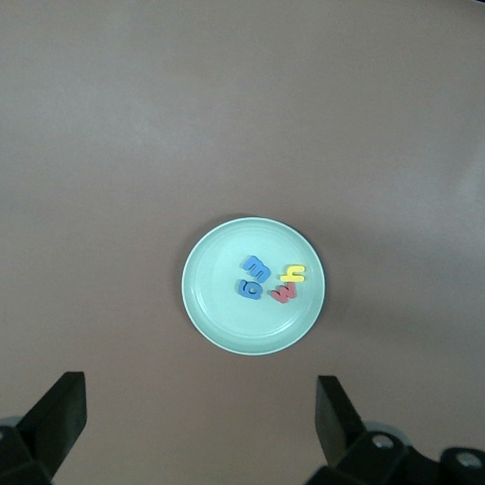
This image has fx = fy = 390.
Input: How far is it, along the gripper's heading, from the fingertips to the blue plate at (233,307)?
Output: 16.1 in
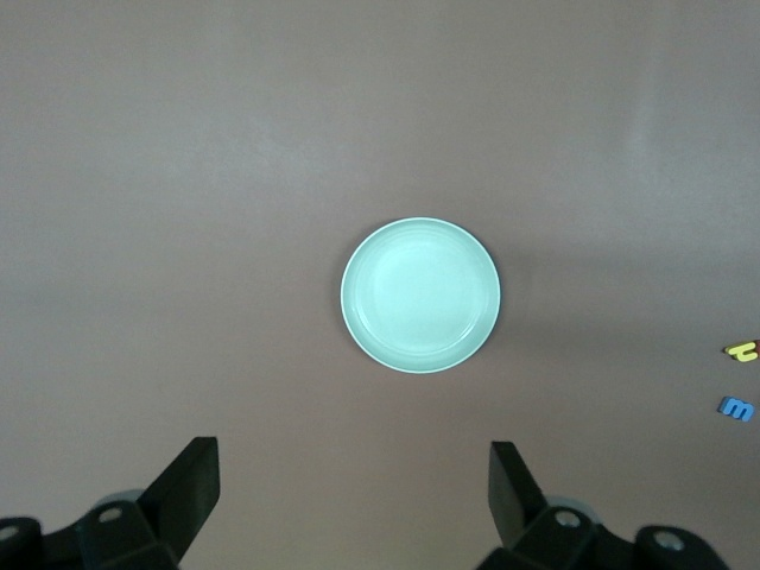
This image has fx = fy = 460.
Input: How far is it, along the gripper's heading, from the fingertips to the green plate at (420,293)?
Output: 17.2 in
